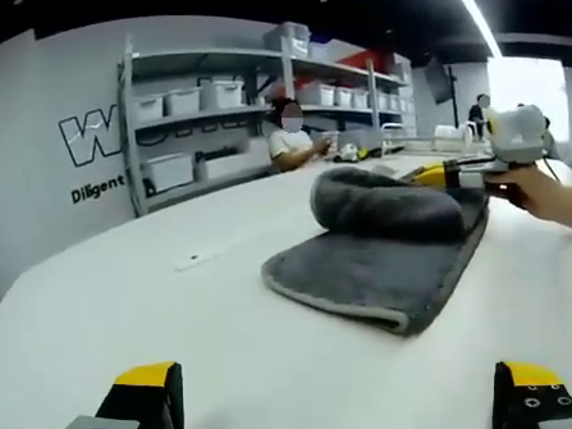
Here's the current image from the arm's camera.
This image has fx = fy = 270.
Of the surface at (159, 163) and the surface at (296, 290), the one in front from the camera's view is the surface at (296, 290).
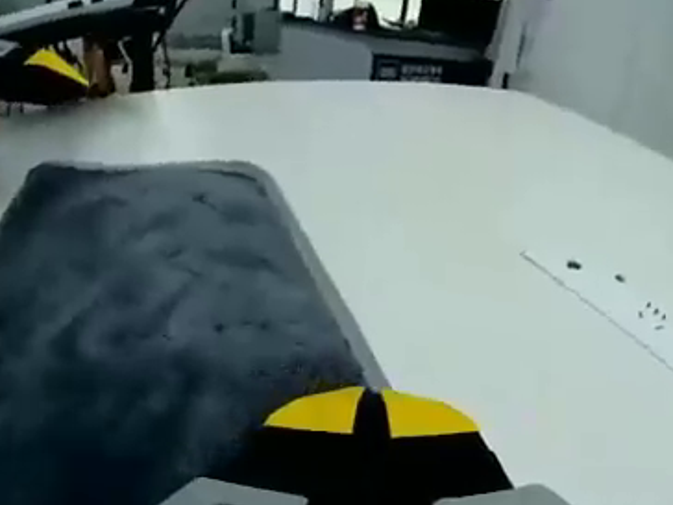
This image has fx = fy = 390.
Of the surface at (588, 37) and the towel at pixel (119, 343), the one in front from the camera's view is the towel at pixel (119, 343).
